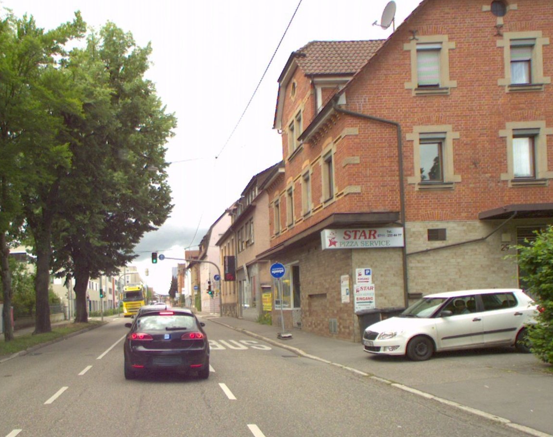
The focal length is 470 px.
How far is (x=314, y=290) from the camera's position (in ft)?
63.4

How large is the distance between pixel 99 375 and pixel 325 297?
10763 millimetres

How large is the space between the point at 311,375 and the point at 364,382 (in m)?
1.15

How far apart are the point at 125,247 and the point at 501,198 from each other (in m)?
24.7

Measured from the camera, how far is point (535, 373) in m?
9.12

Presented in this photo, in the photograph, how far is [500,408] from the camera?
22.5ft

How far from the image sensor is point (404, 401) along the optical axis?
750 cm

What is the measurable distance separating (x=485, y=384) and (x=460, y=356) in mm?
3127

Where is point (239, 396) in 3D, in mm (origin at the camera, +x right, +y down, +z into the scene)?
(-585, 2845, 7413)

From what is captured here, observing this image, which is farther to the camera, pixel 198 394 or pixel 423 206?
pixel 423 206

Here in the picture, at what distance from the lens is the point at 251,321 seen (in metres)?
31.1

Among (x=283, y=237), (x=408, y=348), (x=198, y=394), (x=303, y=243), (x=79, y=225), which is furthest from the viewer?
(x=79, y=225)

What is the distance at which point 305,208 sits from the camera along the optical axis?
21.0 meters

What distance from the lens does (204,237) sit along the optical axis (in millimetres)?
62824

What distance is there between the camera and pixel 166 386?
7983 millimetres

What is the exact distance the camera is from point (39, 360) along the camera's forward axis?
12.5 metres

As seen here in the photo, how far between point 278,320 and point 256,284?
5.63m

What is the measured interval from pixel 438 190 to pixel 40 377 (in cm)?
1344

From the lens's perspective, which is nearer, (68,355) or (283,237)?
(68,355)

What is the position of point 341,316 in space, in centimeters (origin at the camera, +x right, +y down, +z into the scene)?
(210, 332, 1665)

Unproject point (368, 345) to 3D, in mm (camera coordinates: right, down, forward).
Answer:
(2159, 3070, 11969)

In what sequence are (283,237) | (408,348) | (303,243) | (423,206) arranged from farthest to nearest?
(283,237) → (303,243) → (423,206) → (408,348)

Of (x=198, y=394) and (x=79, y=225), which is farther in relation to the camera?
(x=79, y=225)
